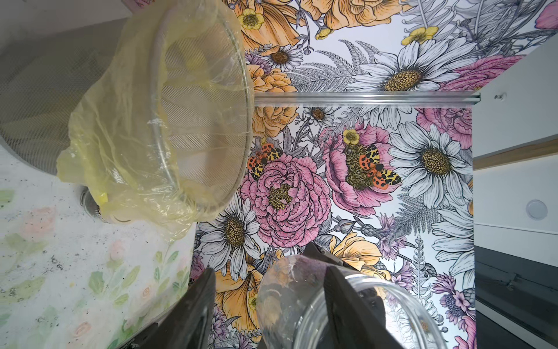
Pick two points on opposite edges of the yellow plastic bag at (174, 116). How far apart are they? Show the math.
True size ~ 25.3 cm
Edges: (103, 74), (246, 160)
Size in the image = sqrt((246 - 103)**2 + (160 - 74)**2) = 167 px
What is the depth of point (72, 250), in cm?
35.2
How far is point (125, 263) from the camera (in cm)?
45.7
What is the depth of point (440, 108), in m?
0.708
